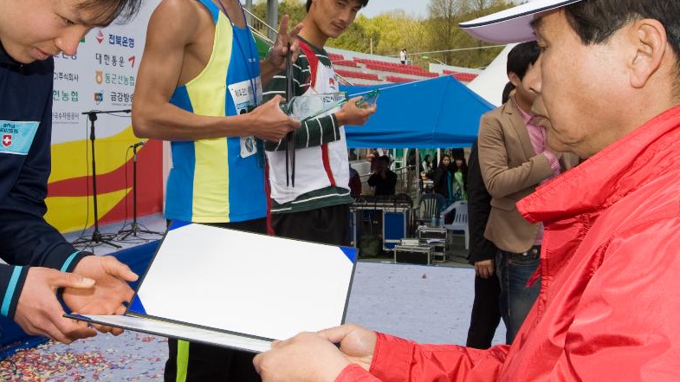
distance camera to the white certificate folder: 1.31 metres
depth to pixel (433,359): 1.28 metres
pixel (676,230) / the white certificate folder at (236,288) distance: 0.63 metres
depth reading for pixel (206,265): 1.36 metres
d(pixel (206,265), pixel (19,25)): 0.46 metres
estimated depth of pixel (676,230): 0.89 metres
range to pixel (19,25): 1.36 metres
